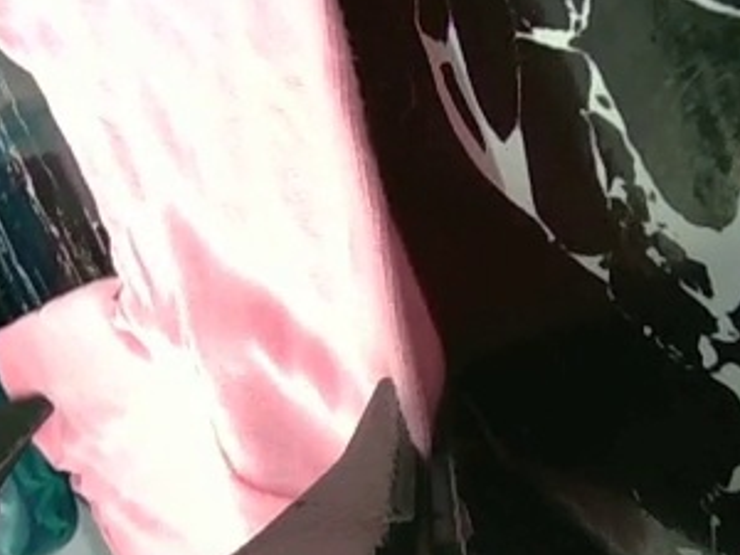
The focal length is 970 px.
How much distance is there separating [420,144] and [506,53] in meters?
0.025

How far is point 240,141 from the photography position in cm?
17.3

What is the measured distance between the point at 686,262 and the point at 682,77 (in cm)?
1.9

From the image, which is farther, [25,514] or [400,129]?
[25,514]

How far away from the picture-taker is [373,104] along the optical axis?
134 mm

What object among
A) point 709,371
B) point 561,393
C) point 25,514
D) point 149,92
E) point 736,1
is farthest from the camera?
point 25,514

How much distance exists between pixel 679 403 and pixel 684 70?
0.038 metres

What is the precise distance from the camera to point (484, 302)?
0.131 m

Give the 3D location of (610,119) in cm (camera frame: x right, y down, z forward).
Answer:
(2.4, -1.6, 9.6)

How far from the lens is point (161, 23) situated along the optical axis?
7.21 inches

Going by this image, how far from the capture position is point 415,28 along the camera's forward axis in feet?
0.388

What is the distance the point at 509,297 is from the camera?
0.125m

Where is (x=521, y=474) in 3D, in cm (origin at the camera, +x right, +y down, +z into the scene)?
(1.6, 2.1, 10.2)

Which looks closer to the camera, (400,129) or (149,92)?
(400,129)

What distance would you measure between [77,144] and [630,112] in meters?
0.195

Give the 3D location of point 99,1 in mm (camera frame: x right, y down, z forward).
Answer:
(-56, -58, 205)

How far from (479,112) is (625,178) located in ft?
0.076

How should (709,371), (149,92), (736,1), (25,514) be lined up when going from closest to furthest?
1. (736,1)
2. (709,371)
3. (149,92)
4. (25,514)

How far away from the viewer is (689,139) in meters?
0.088

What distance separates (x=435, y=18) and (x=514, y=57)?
0.55 inches

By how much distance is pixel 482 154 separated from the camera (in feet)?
0.385

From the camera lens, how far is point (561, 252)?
11.2 centimetres
